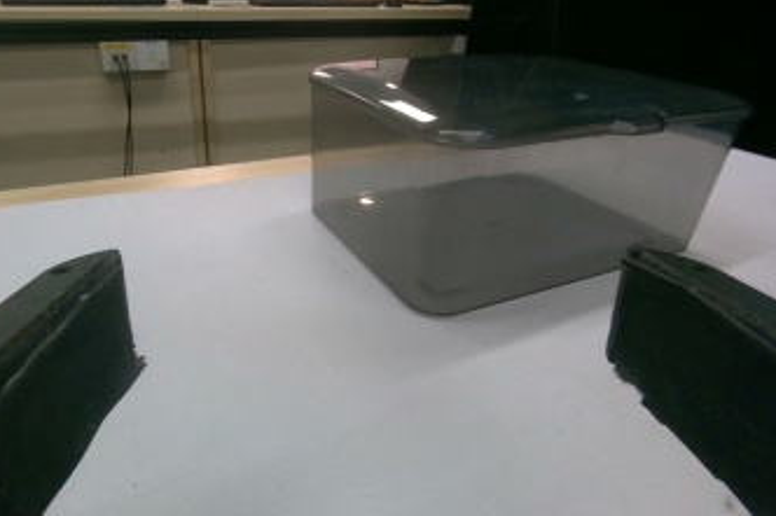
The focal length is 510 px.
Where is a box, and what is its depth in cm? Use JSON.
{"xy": [510, 176], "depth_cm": 23.9}
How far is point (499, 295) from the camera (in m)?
0.277
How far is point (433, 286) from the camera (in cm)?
26.1
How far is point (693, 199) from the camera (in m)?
0.314
